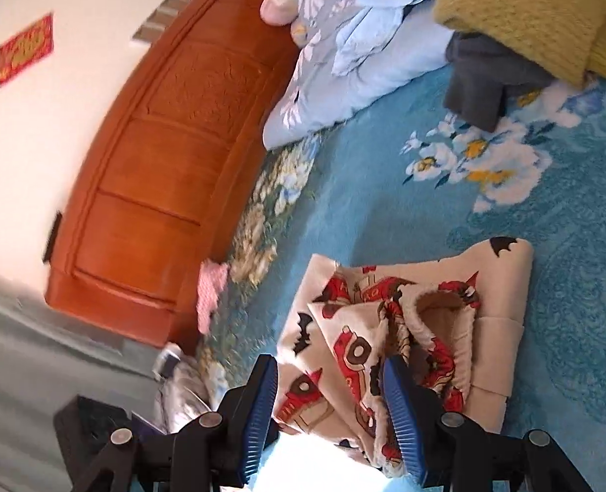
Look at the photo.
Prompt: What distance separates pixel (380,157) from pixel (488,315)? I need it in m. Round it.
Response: 0.28 meters

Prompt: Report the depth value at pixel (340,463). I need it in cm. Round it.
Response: 23 centimeters

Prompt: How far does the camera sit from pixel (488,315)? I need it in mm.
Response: 137 millimeters

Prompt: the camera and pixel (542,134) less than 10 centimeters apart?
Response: nope

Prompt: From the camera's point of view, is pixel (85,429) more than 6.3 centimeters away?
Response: yep

